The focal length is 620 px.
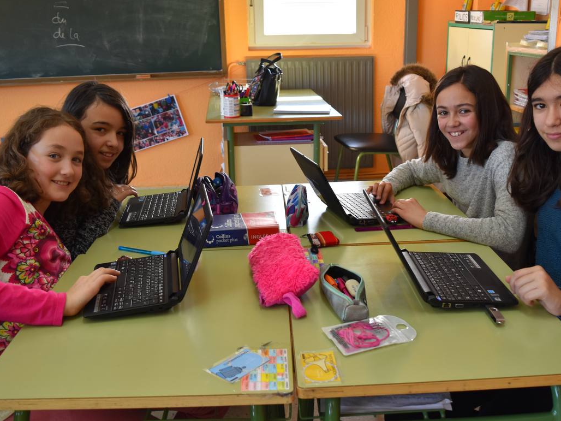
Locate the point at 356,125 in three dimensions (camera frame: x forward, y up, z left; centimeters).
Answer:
(473, 65, -58)

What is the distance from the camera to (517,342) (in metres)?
1.15

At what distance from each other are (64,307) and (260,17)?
354 centimetres

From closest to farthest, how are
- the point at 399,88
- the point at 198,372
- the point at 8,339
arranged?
the point at 198,372
the point at 8,339
the point at 399,88

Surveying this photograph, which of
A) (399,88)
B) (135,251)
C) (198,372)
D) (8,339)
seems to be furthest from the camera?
(399,88)

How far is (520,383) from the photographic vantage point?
1.04 meters

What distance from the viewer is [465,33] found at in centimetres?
406

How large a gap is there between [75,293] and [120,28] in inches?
134

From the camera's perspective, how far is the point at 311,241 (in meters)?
1.68

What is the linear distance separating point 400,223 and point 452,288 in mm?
529

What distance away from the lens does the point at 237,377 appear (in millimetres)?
1071

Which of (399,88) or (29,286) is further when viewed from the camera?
(399,88)

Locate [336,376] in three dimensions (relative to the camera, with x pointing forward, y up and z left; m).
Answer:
(1.06, -0.28, -0.09)

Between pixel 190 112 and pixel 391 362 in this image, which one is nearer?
pixel 391 362

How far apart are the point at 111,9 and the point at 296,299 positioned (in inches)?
141

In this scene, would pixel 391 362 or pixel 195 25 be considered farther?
pixel 195 25

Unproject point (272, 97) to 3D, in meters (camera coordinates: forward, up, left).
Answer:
(3.78, 0.69, 0.05)

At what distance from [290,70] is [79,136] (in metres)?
3.00

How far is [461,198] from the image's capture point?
2056mm

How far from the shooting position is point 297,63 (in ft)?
14.9

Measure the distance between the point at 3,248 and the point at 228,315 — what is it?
0.55 m

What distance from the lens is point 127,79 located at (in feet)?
14.6

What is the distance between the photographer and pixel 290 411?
6.30 ft
